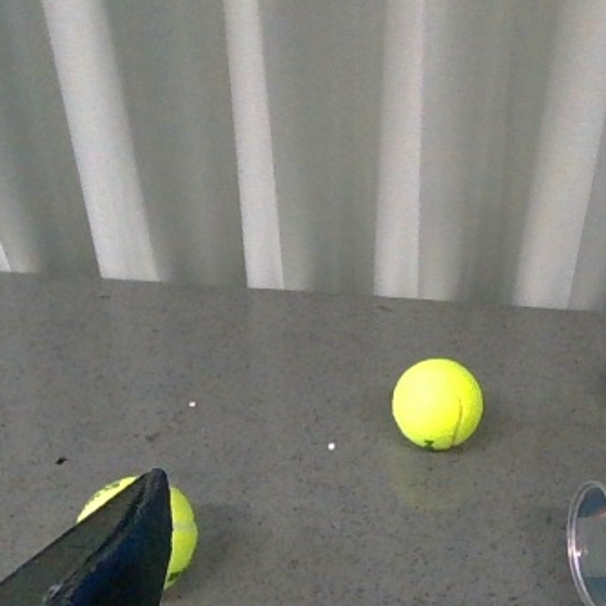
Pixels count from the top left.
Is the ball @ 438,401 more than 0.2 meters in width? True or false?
False.
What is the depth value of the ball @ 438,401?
0.523 meters.
